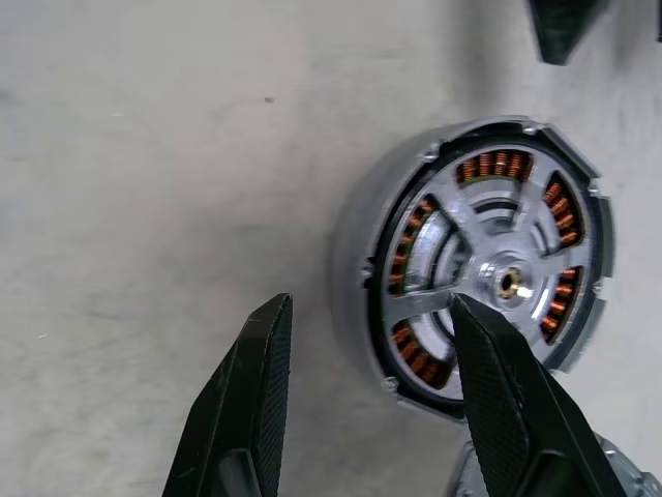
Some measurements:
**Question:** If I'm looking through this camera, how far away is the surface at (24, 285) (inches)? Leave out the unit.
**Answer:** 4.1

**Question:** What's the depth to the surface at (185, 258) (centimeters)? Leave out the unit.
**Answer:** 11.7

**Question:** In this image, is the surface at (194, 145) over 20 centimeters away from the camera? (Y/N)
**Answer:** N

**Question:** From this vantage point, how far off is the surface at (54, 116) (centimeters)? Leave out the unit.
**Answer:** 10.1

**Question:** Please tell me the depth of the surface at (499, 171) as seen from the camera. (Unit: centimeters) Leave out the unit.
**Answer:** 12.2

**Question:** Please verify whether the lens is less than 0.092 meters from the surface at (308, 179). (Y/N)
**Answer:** N

